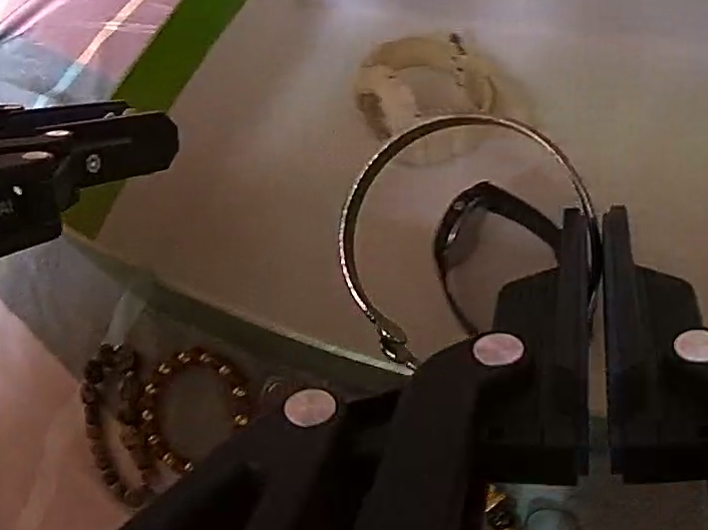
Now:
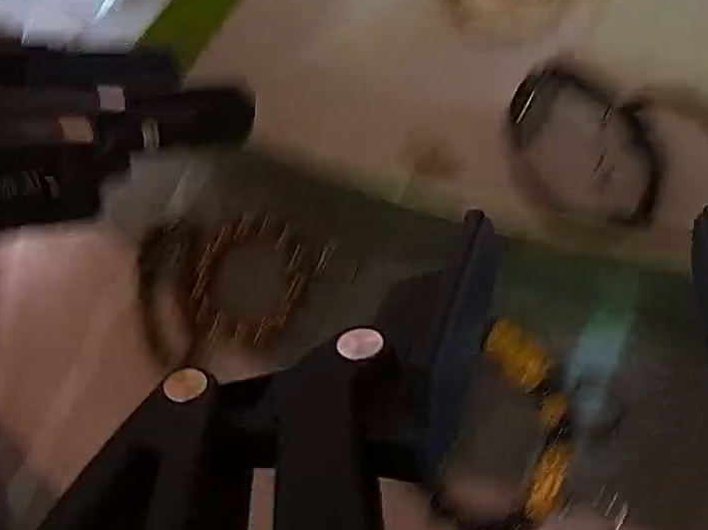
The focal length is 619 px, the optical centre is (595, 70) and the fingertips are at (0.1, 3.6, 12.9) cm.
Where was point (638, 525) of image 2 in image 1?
out of view
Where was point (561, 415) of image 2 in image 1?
out of view
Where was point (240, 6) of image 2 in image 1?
[172, 106]
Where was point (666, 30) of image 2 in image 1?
[596, 138]
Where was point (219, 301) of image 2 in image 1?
[165, 438]
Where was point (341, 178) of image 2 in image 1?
[268, 317]
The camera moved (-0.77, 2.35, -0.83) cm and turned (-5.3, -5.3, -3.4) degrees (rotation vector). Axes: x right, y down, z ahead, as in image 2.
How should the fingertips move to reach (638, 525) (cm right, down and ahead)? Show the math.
Match in image 1: out of view, so can't triangulate
Estimated depth ≈ 15.8 cm
Right of the camera ≈ 1.4 cm
Down from the camera ≈ 14.5 cm
From the fingertips = (right, down, depth) - fingertips = (1.4, 14.5, 15.8) - (0.1, 3.6, 12.9) = (1.3, 10.9, 2.9) cm
Would closing now pinch that exact spot? no
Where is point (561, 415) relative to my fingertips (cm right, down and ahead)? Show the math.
Match in image 1: out of view, so can't triangulate
Estimated depth ≈ 18.2 cm
Right of the camera ≈ -1.1 cm
Down from the camera ≈ 11.4 cm
From the fingertips = (right, down, depth) - fingertips = (-1.1, 11.4, 18.2) - (0.1, 3.6, 12.9) = (-1.2, 7.8, 5.3) cm
Would closing now pinch that exact spot? no
